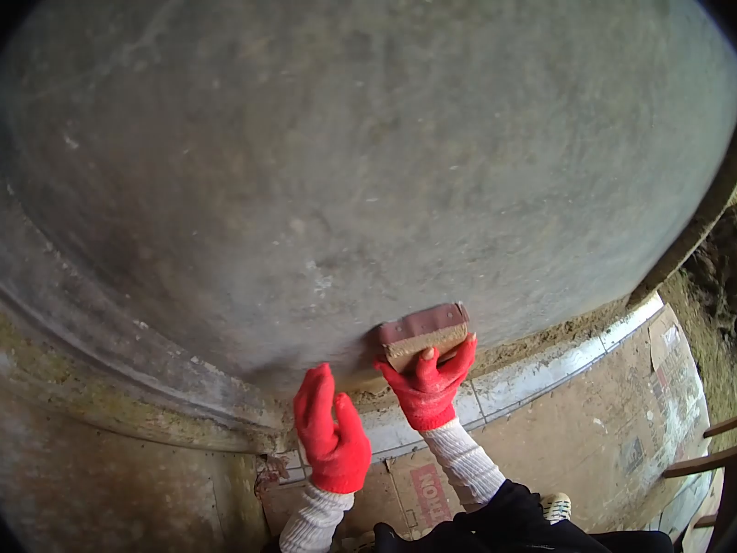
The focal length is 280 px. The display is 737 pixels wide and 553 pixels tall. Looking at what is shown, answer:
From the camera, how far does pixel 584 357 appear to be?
0.536 m

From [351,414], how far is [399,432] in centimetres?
32.6

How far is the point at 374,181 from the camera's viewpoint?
155 mm

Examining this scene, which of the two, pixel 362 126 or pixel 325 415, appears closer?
pixel 362 126

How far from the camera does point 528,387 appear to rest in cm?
52.7

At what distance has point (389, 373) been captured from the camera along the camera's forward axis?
0.344 metres

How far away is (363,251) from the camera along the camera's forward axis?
0.202 meters

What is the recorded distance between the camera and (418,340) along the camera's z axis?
0.936ft

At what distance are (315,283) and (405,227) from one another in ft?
0.270

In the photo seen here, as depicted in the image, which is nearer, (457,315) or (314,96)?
(314,96)

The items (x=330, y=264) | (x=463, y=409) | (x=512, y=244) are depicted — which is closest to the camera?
(x=330, y=264)

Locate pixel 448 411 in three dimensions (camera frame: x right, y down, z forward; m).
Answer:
(0.112, 0.187, 0.349)

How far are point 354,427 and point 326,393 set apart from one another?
49mm

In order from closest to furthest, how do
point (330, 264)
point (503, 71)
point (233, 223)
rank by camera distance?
1. point (503, 71)
2. point (233, 223)
3. point (330, 264)

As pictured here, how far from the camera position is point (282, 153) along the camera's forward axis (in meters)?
0.126

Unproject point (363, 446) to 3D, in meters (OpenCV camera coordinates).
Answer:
(-0.005, 0.175, 0.254)

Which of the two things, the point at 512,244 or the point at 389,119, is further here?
the point at 512,244

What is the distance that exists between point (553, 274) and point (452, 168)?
9.67 inches

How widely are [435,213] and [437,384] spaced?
22.0 centimetres

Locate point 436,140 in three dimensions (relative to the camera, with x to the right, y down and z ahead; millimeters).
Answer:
(37, -75, 140)

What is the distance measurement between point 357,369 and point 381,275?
24.3cm

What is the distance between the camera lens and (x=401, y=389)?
33.2 cm

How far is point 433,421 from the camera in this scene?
0.335 meters
